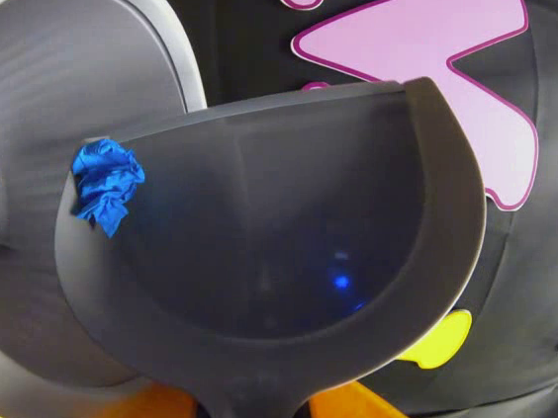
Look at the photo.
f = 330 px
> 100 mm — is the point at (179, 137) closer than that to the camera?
no
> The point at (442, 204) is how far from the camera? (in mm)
Estimated at 134 mm.
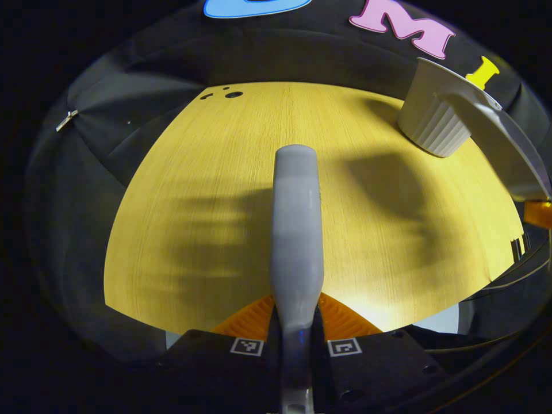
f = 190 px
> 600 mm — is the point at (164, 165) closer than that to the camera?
yes
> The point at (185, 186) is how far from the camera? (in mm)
Estimated at 245 mm.
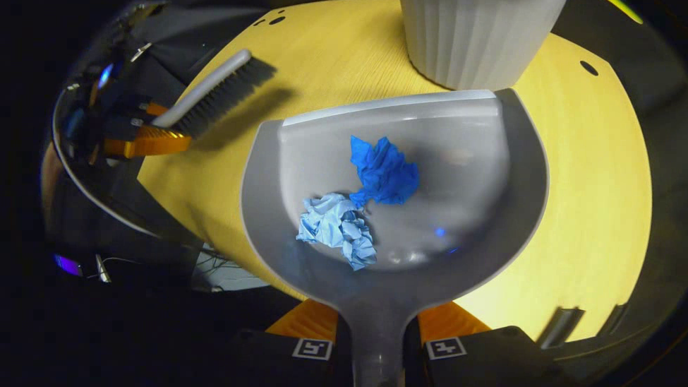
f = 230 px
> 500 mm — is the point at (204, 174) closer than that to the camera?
yes
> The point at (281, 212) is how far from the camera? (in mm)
Estimated at 171 mm.
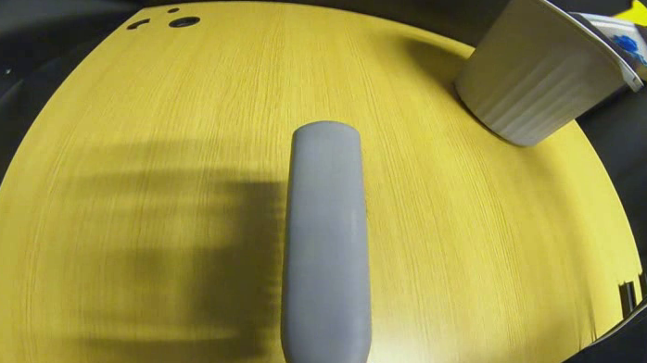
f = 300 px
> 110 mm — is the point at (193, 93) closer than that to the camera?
no
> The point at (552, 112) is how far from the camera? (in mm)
Estimated at 249 mm.
